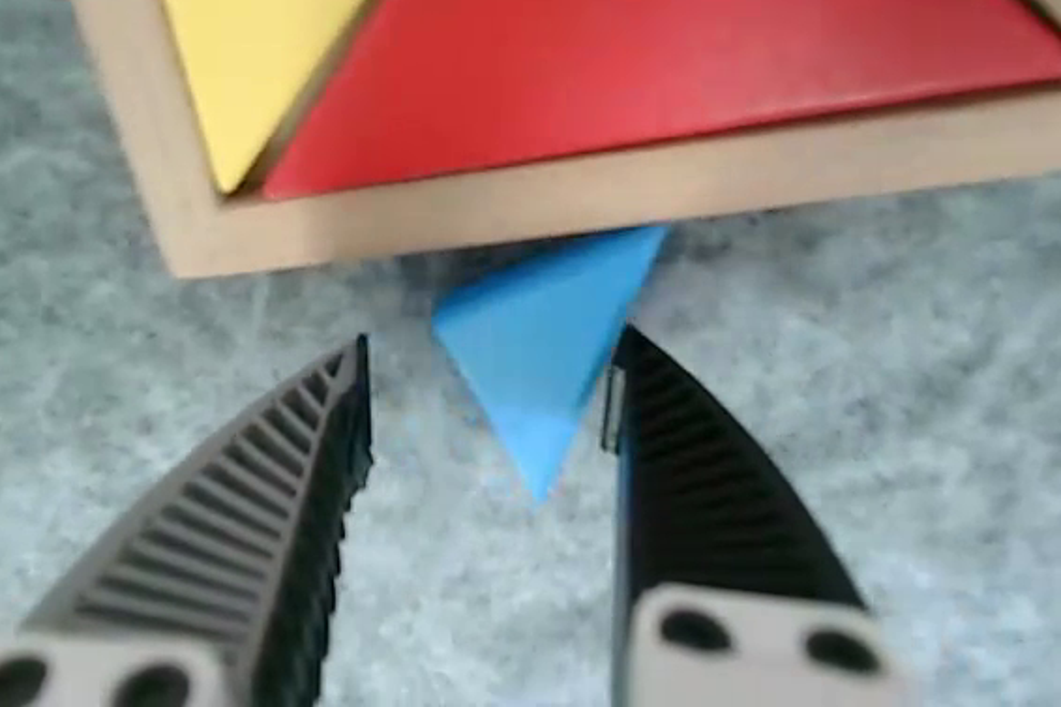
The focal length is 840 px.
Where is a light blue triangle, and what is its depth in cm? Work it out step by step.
Location: (550, 332)
Edge pixels: (450, 294), (602, 363)
Apparent size = √((602 − 450)² + (363 − 294)²) = 167 px
Real size ≈ 2.4 cm
Distance = focal length × real size ÷ apparent size = 840 × 2.4 ÷ 167 = 12.1 cm
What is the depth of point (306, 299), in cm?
12.9
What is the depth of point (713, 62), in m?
0.102
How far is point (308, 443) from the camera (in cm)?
10.4
